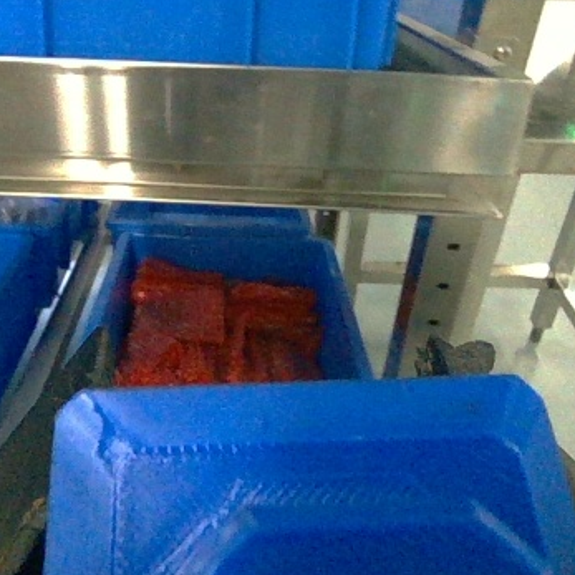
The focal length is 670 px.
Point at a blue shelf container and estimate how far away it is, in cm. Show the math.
Position in the image: (425, 484)
Edges: (52, 484), (567, 484)
Size in pixels = 567 - 52 = 515 px
Physical size: about 4.7 cm
Depth = focal length * physical size / size in pixels = 670 * 4.7 / 515 = 6.1 cm
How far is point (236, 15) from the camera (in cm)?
43.0
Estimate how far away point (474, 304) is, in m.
0.765
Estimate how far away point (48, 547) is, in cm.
5.8
